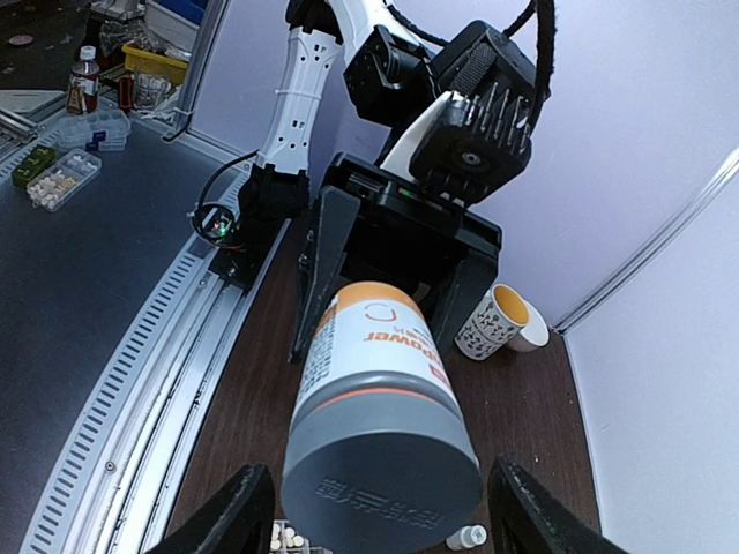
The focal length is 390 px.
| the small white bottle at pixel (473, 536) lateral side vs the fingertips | right |
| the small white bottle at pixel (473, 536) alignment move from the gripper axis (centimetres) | right 11.7; down 36.0 |
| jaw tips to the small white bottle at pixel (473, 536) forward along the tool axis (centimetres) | 16.9 |
